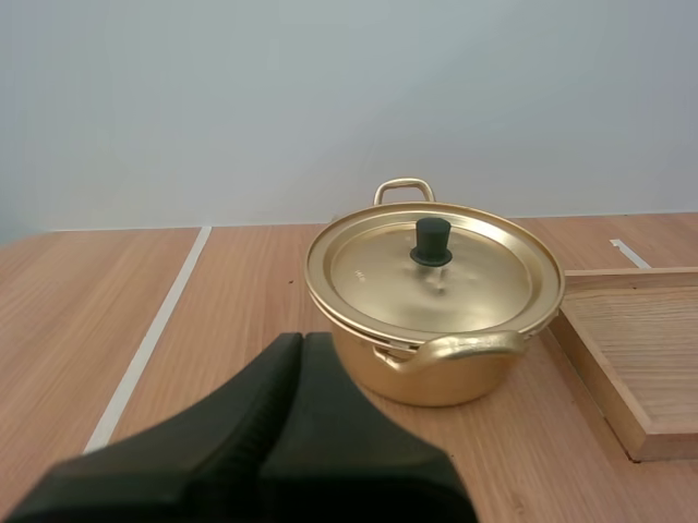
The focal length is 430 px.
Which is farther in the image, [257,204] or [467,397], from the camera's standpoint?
[257,204]

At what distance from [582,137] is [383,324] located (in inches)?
14.07

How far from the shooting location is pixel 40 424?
266mm

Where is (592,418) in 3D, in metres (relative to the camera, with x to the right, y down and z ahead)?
(0.151, 0.102, 0.268)

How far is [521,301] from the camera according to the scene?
0.257 m

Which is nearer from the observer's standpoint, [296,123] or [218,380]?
[218,380]

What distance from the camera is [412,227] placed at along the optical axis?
1.116ft

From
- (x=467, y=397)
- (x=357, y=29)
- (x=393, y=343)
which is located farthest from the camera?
(x=357, y=29)

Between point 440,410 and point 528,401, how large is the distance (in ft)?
0.198

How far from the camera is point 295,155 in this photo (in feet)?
1.486

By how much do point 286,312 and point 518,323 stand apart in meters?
0.198

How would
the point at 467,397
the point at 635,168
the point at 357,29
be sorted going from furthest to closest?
the point at 635,168, the point at 357,29, the point at 467,397

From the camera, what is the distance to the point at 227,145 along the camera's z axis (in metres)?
0.444

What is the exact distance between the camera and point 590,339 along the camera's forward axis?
0.294 metres

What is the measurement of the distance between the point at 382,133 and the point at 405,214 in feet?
0.438

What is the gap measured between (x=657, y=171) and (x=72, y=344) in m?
0.610

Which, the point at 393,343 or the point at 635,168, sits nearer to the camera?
the point at 393,343

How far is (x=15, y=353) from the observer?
0.321m

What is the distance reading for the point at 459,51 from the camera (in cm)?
40.3

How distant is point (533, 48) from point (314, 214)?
0.280 metres

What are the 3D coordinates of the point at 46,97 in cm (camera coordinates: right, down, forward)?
(-30.3, -15.9, 41.0)

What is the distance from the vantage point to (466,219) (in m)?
0.344

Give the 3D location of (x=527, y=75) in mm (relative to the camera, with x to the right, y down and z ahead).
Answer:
(170, -184, 419)
